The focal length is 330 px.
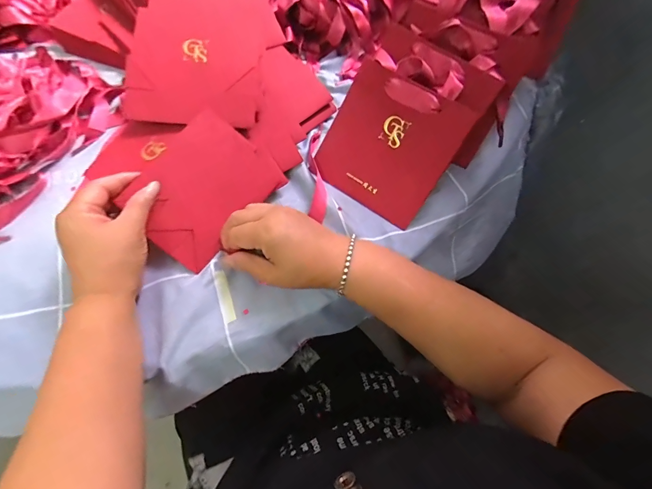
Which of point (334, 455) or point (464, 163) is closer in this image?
point (334, 455)

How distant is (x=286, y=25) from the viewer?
0.469 meters

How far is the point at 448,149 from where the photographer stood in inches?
13.86

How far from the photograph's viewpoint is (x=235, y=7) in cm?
42.9

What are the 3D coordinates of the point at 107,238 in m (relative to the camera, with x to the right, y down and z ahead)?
(-0.191, -0.005, 0.290)

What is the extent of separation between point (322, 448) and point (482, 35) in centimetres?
46.5

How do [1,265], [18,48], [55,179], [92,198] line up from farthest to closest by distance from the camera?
[18,48] → [55,179] → [1,265] → [92,198]

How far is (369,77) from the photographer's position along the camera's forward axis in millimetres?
363

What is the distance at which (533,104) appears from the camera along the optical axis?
47.5cm

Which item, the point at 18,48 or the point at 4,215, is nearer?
the point at 4,215

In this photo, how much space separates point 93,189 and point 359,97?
28.4 cm

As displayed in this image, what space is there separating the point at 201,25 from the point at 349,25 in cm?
20.0

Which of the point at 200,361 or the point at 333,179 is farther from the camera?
the point at 333,179

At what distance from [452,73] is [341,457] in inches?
16.18

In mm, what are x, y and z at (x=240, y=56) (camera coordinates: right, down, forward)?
(-100, -219, 384)

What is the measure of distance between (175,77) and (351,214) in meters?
0.246

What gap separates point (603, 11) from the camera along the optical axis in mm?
562

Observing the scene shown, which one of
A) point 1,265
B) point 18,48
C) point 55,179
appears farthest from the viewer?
point 18,48

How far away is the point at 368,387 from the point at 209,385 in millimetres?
221

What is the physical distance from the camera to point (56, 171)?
395 millimetres

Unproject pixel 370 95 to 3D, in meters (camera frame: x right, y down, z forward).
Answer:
(0.049, -0.165, 0.366)

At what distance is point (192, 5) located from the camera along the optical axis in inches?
16.44

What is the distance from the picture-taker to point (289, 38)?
1.525 ft
